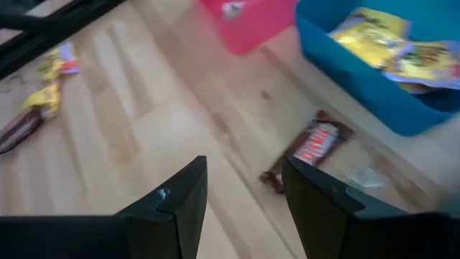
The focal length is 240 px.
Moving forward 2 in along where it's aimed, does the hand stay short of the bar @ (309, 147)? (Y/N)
Y
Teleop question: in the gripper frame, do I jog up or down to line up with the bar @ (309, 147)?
You'd move down.
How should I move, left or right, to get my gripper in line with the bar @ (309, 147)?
Looks like right.
